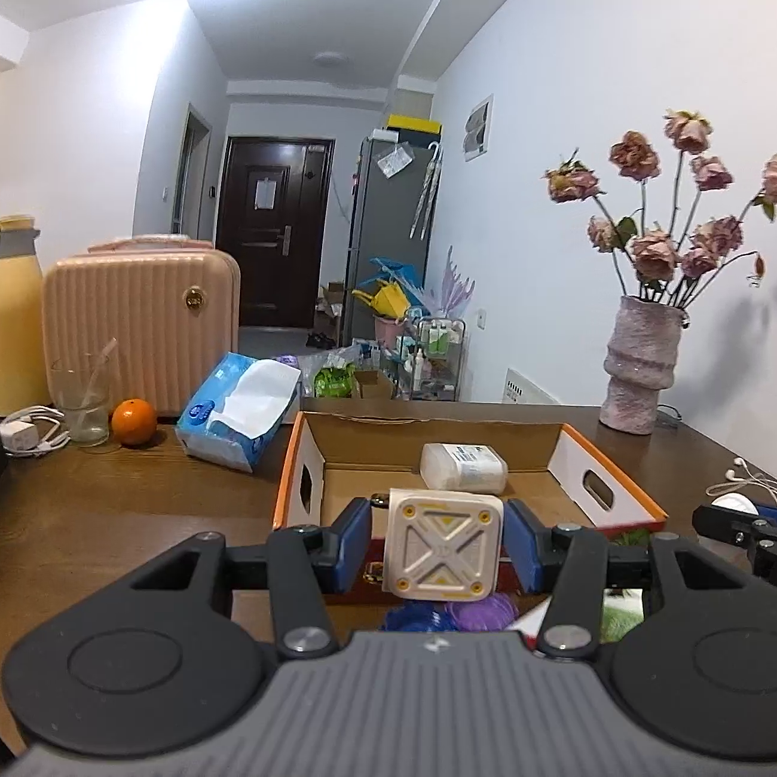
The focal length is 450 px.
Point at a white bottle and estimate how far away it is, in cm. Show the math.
Location: (463, 467)
Edges: (419, 464), (508, 472)
Size in the image = sqrt((508 - 419)^2 + (472 - 464)^2) = 89 px
True size ≈ 10.0 cm
Distance from the camera = focal length * true size / size in the image = 450 * 10.0 / 89 = 50.6 cm
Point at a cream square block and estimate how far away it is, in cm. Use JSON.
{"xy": [441, 548], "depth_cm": 14.2}
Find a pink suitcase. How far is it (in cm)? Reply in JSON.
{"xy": [143, 323], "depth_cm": 49.3}
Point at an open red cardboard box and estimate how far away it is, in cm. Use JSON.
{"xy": [615, 488], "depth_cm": 43.8}
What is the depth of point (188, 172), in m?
3.241
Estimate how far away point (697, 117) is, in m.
0.480
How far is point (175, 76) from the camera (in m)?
2.062
